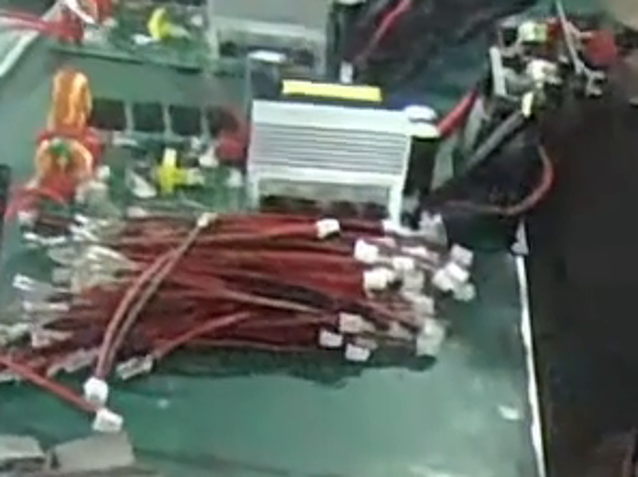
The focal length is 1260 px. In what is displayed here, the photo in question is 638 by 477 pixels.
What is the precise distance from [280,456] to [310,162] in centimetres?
16.4

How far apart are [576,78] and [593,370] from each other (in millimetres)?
689

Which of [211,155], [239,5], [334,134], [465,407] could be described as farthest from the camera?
[239,5]

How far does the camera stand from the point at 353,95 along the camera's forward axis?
0.574m

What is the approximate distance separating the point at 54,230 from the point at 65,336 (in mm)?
84

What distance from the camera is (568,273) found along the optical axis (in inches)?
44.93

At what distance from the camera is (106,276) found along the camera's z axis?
479 millimetres

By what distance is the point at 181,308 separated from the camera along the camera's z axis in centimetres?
47.4

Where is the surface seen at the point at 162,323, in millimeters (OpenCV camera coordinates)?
(-58, 32, 466)

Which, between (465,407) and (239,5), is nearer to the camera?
(465,407)

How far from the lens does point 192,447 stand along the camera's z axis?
42.1 centimetres

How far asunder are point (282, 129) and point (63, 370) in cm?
15.5

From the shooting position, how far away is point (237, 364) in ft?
1.523

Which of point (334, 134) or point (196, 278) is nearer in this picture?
point (196, 278)

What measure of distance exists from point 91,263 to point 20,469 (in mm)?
116

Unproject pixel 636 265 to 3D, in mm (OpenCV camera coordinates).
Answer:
(278, 24, 1130)

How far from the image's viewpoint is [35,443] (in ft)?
1.353

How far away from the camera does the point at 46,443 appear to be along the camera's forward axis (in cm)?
41.8

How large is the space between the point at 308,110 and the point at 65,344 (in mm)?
162

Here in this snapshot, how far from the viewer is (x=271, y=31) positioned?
708 mm

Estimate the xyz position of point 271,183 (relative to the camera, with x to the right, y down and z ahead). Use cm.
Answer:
(-2.1, -2.4, 55.7)

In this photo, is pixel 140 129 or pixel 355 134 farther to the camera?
pixel 140 129

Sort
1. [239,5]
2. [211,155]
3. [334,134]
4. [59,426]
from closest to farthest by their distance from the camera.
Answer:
1. [59,426]
2. [334,134]
3. [211,155]
4. [239,5]
